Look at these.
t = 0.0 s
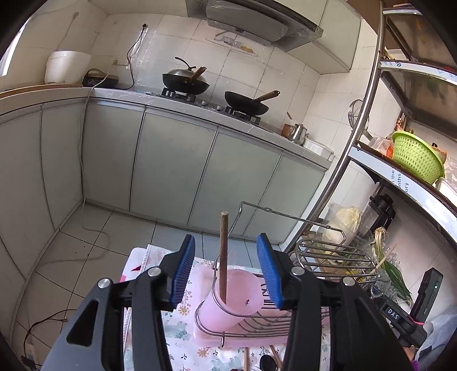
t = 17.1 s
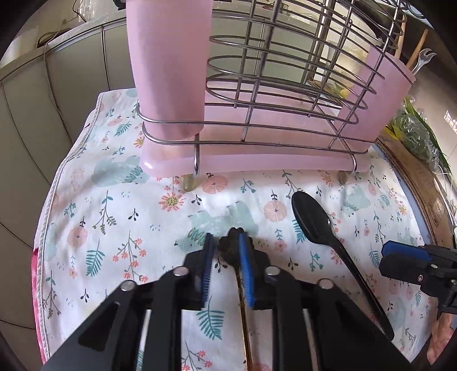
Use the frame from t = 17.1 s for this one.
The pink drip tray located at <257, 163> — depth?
0.147 m
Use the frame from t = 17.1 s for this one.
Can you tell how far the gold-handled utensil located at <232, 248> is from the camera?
0.123 m
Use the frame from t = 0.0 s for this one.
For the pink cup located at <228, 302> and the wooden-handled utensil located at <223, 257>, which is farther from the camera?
The pink cup
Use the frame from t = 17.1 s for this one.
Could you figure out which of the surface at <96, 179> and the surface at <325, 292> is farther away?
The surface at <96, 179>
